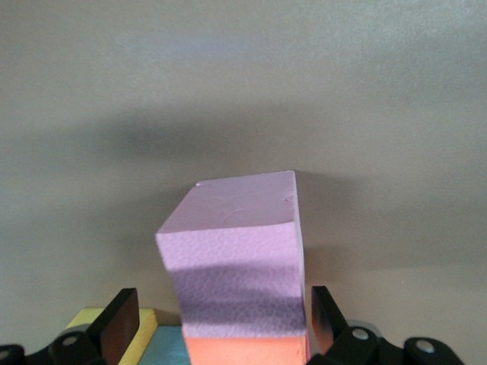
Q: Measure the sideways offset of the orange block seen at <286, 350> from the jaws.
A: 1.2 inches right.
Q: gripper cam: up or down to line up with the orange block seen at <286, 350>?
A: Down.
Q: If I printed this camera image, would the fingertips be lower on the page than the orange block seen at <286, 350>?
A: No.
